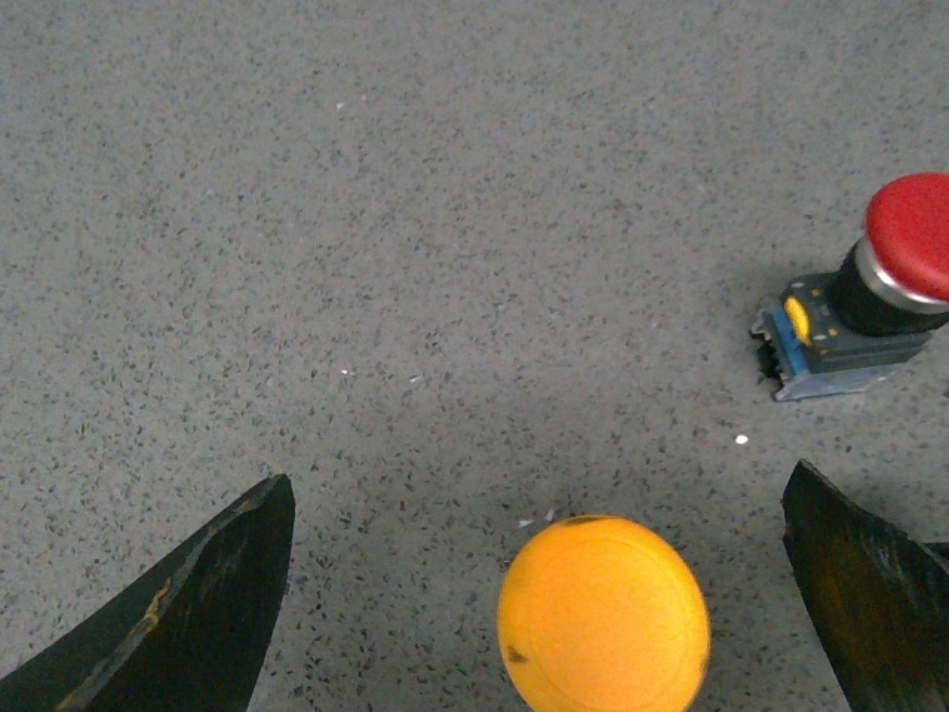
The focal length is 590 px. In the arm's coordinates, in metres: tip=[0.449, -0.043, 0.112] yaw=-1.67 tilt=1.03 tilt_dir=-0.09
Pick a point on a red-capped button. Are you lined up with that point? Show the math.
Red-capped button: pixel (908, 239)
Where the gripper would land, going straight down: (503, 576)
Offset right in the picture ≈ 0.095 m
Offset up in the picture ≈ 0.065 m
Picture right, in the arm's axes = (cos(yaw), sin(yaw)) = (cos(-1.67), sin(-1.67)) = (-0.099, -0.995)
Picture up, in the arm's axes = (-sin(yaw), cos(yaw)) = (0.995, -0.099)
Move = offset right × picture right + offset up × picture up = 0.095 × (-0.099, -0.995) + 0.065 × (0.995, -0.099) = (0.055, -0.101) m
Target = tip + move = (0.449, -0.043) + (0.055, -0.101) = (0.504, -0.144) m
Length of the move = √(0.055² + (-0.101)²) = 0.115 m
Lined up (within 0.02 m)? 0.115 ≥ 0.02, so no
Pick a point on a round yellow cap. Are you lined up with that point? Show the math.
Round yellow cap: pixel (604, 614)
Where the gripper would land, going straight down: (503, 576)
Offset right in the picture ≈ 0.014 m
Offset up in the picture ≈ -0.019 m
Picture right, in the arm's axes = (cos(yaw), sin(yaw)) = (cos(-1.67), sin(-1.67)) = (-0.099, -0.995)
Picture up, in the arm's axes = (-sin(yaw), cos(yaw)) = (0.995, -0.099)
Move = offset right × picture right + offset up × picture up = 0.014 × (-0.099, -0.995) + (-0.019) × (0.995, -0.099) = (-0.020, -0.012) m
Target = tip + move = (0.449, -0.043) + (-0.020, -0.012) = (0.429, -0.055) m
Length of the move = √((-0.020)² + (-0.012)²) = 0.023 m
Lined up (within 0.02 m)? 0.023 ≥ 0.02, so no
